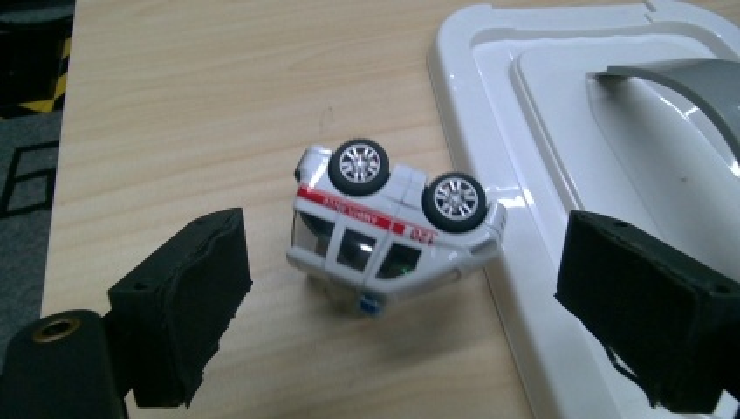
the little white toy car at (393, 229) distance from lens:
10 centimetres
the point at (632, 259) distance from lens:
7 centimetres
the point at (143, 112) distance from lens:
17 centimetres
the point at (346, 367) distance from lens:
12 centimetres
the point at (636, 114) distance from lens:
17 centimetres
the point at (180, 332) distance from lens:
6 centimetres
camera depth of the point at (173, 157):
16 centimetres
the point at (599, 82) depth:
18 centimetres
